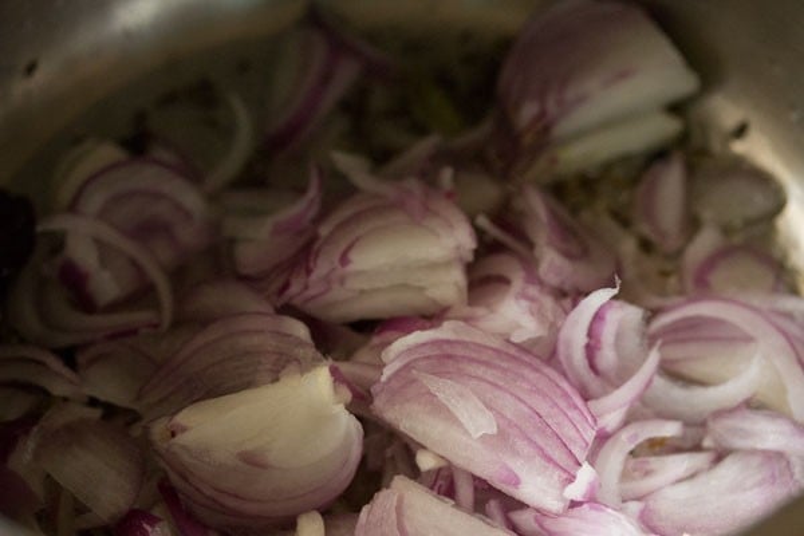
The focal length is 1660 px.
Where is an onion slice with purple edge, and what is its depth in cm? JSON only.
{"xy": [489, 412], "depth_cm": 27.9}
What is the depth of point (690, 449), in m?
0.299
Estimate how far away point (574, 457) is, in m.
0.278
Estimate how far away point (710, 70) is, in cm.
35.2
